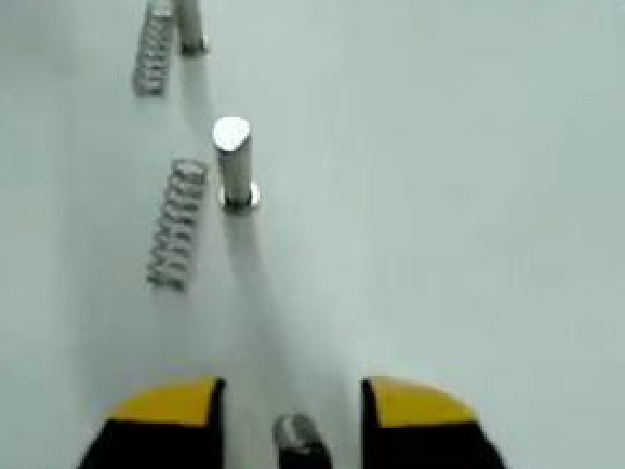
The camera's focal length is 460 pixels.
what depth is point (74,340) at
Answer in cm. Round it. Just the number. 16
Is it more than 9 centimetres from the camera to point (14,24)? yes
What's the distance to point (55,288) from the camera position (cm)? Round it. Just the number. 17
